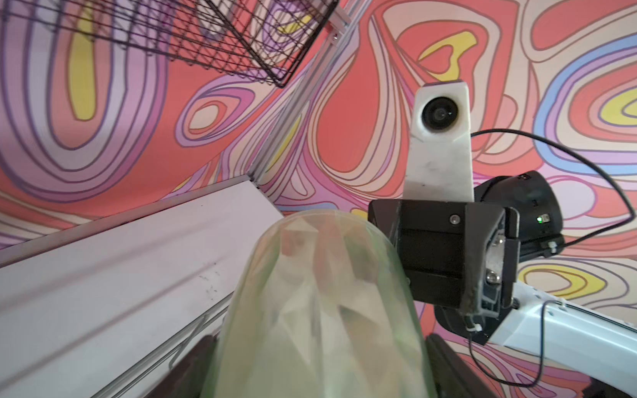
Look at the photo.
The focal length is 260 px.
Checking point (174, 95) against point (571, 349), the farther from the camera turns out to be point (174, 95).
From the viewpoint of this photo, point (338, 184) is 0.721 m away.
As the crow flies, point (200, 179) to point (151, 6) is 0.369 m.
